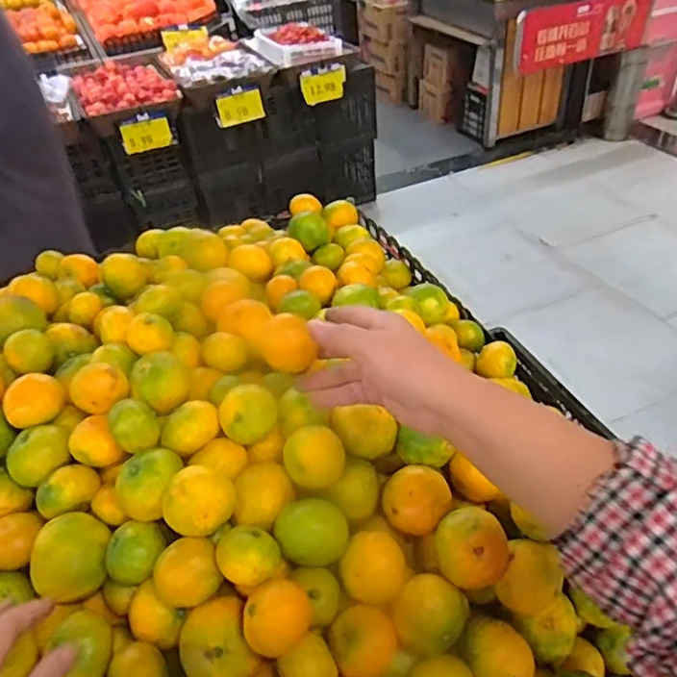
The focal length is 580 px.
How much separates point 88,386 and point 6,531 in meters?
0.134

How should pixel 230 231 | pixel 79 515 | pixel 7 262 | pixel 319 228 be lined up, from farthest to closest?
1. pixel 7 262
2. pixel 230 231
3. pixel 319 228
4. pixel 79 515

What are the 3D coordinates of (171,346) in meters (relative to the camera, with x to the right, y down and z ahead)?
(-0.162, 0.008, 0.559)

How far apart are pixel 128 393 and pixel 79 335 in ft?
0.516

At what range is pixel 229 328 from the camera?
0.590 m

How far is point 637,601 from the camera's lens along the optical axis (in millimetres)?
291

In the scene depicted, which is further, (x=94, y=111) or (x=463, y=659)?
(x=94, y=111)

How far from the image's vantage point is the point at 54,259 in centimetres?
85.7

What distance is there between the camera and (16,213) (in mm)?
1097

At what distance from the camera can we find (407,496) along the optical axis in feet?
1.520

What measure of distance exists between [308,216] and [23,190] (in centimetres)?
62.5

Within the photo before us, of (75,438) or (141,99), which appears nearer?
(75,438)

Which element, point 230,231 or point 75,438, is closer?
point 75,438

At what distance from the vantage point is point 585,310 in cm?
215.8

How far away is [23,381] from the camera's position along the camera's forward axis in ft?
1.718

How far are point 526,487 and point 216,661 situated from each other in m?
0.244

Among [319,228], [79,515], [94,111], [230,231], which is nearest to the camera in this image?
[79,515]

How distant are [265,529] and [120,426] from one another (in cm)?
14.5

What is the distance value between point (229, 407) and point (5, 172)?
849 mm

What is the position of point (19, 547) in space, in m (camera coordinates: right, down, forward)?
(-0.262, 0.172, 0.472)

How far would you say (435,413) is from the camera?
1.169 feet

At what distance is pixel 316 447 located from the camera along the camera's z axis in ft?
1.497

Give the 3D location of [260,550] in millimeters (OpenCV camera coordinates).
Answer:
(-56, 151, 411)
